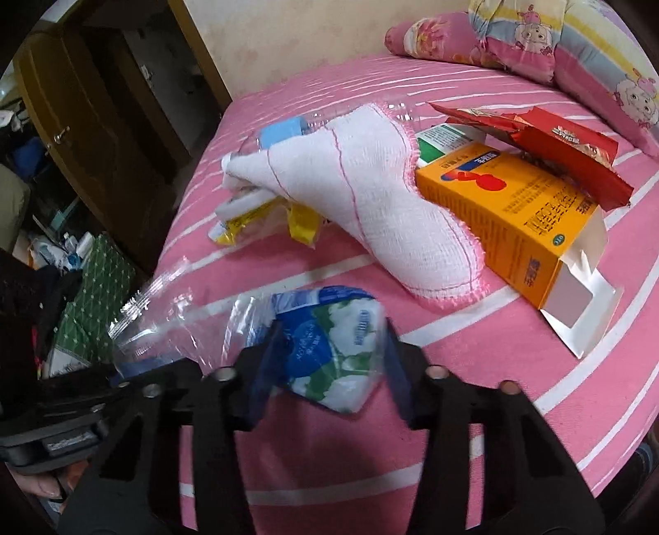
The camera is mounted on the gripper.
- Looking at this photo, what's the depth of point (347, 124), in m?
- 0.161 m.
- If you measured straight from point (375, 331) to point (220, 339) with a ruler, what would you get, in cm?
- 11.0 cm.
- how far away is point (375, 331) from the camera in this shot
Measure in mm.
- 105 mm.
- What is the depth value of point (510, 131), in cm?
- 10.1 cm.
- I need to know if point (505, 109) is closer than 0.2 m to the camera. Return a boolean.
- False
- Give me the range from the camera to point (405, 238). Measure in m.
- 0.115 m.
